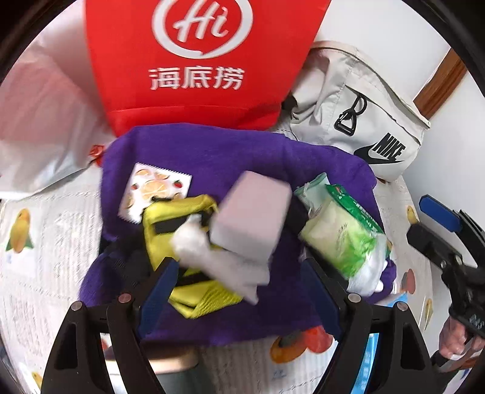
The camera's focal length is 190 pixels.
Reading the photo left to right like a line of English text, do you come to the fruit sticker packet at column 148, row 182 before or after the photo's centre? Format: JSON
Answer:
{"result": "before"}
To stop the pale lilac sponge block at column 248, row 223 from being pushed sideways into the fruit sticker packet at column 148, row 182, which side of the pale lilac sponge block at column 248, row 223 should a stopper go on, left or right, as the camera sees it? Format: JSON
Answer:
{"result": "left"}
